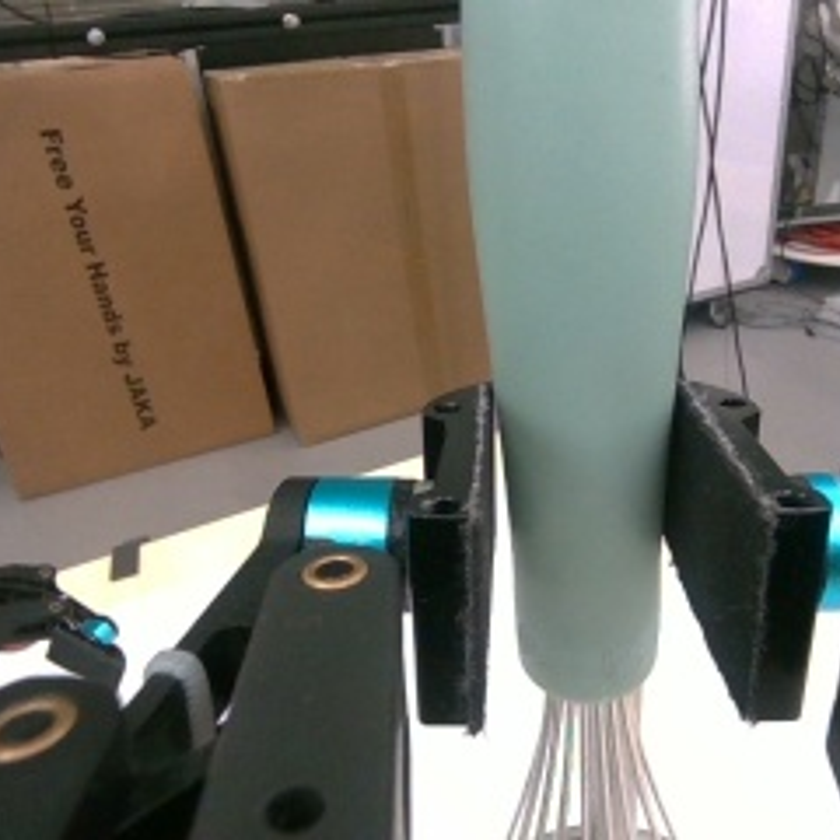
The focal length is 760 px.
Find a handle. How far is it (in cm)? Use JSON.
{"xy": [586, 351], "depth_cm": 8.6}
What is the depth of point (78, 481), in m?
1.88
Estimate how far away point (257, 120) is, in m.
1.65
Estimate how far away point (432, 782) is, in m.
0.40
